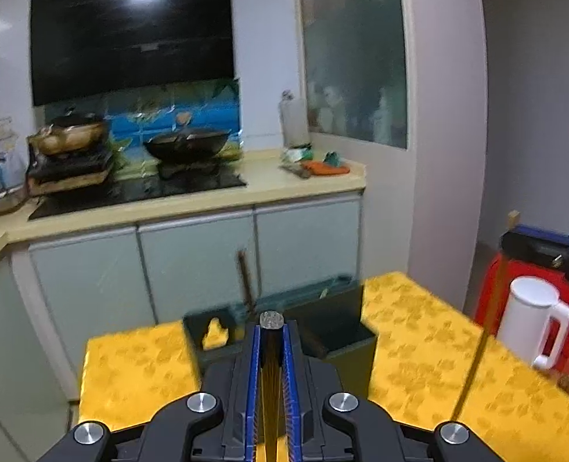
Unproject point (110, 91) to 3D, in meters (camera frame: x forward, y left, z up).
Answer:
(1.206, 0.673, 0.553)

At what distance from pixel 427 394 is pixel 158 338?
445 millimetres

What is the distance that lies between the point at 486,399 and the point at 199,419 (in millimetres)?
493

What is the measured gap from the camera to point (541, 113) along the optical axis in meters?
1.57

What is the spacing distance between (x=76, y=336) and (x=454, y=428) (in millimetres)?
1264

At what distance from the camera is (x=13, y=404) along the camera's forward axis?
677 mm

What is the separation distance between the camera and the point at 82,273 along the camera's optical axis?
977mm

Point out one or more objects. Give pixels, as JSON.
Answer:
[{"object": "dark tapered chopstick", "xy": [270, 442]}]

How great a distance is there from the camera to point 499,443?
330mm

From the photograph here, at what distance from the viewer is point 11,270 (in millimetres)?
883

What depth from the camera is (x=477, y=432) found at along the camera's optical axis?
1.159 ft

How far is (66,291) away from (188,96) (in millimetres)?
942

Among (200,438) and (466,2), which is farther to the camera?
(466,2)

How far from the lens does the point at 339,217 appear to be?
3.996 ft

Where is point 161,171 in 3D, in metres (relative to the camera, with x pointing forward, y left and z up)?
(1.268, 0.457, 0.225)

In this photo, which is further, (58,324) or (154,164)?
(154,164)

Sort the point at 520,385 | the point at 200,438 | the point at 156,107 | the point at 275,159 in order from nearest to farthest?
1. the point at 200,438
2. the point at 520,385
3. the point at 156,107
4. the point at 275,159

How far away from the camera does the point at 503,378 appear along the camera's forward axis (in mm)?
435
